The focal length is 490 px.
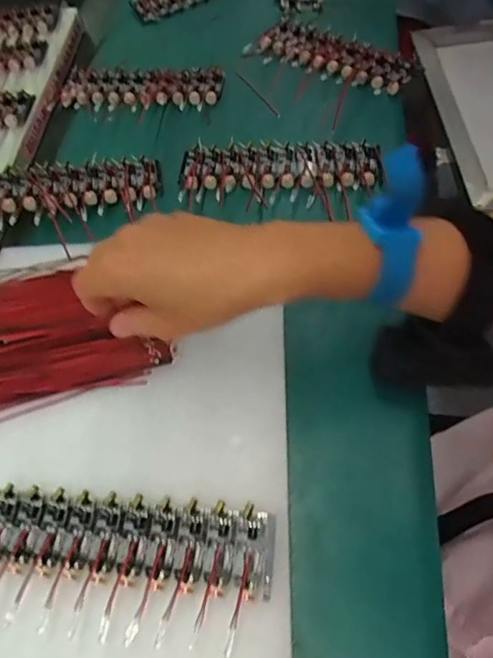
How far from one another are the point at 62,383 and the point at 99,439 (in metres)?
0.046

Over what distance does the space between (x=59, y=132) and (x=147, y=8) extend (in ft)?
0.676

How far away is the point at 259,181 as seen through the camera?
0.399 meters

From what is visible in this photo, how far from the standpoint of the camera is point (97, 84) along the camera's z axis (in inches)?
19.26

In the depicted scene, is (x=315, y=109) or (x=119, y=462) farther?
(x=315, y=109)

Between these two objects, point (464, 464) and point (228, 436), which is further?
point (464, 464)

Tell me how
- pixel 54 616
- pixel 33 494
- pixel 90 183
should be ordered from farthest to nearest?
1. pixel 90 183
2. pixel 33 494
3. pixel 54 616

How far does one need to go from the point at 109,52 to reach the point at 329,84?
0.289m

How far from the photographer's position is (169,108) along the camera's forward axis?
45.7 centimetres

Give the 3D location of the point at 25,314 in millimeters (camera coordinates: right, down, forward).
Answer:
(-152, -10, 339)

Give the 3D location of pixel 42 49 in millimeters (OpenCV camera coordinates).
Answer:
(-207, -284, 503)

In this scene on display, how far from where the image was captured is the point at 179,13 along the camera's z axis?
1.785 feet

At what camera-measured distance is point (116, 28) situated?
570 millimetres

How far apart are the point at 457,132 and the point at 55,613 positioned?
2.570 ft

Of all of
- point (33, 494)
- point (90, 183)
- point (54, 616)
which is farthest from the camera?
point (90, 183)

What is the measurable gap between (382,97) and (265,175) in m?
0.131

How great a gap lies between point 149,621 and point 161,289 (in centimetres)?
16.4

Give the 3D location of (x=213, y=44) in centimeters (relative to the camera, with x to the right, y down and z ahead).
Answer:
(-3.4, -29.5, 51.2)

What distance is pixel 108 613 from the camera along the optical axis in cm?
24.7

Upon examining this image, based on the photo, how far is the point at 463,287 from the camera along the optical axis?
0.254m

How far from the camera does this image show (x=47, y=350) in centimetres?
32.2

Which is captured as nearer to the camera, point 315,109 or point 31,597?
point 31,597

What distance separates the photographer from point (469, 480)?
41.3 cm
